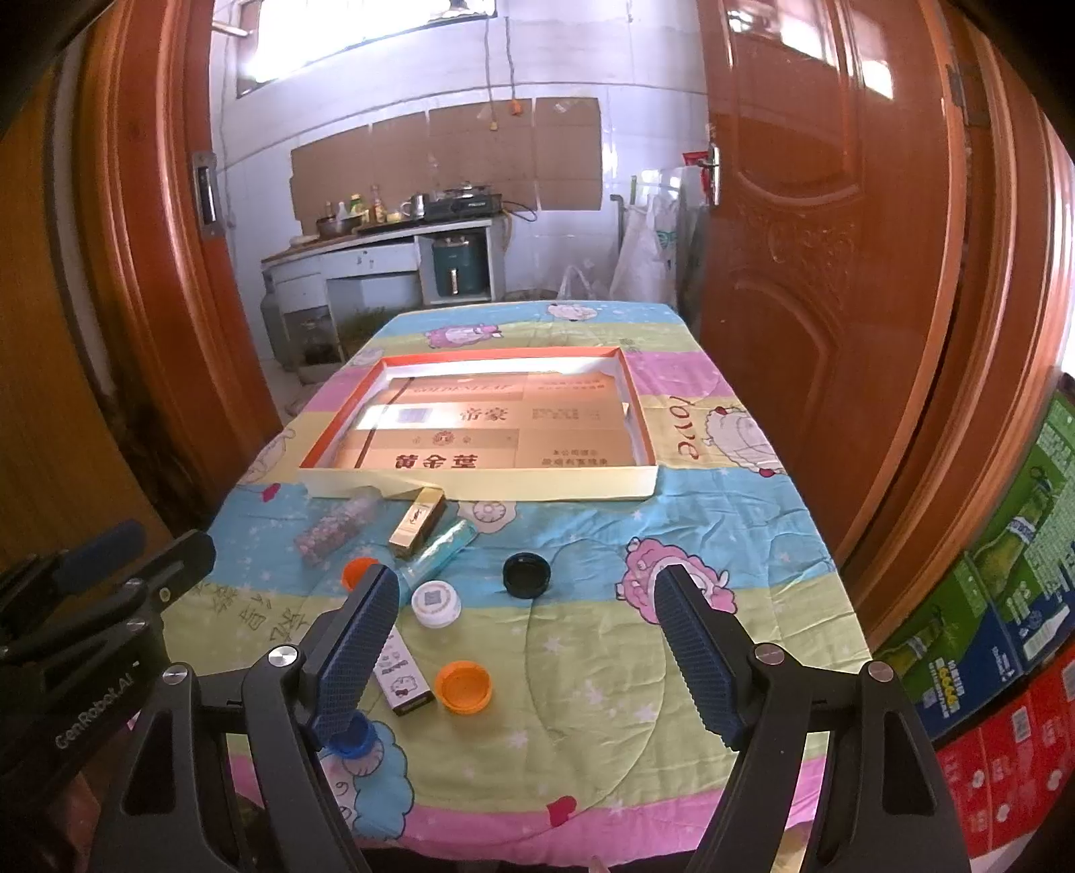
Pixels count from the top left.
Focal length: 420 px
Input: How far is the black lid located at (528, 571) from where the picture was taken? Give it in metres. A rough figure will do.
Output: Somewhere near 0.26 m.
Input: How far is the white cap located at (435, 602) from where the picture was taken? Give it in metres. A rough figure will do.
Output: Somewhere near 0.24 m.
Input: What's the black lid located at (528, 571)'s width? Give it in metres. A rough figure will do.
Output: About 0.03 m.
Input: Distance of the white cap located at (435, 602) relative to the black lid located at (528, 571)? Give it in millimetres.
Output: Close to 62 mm.
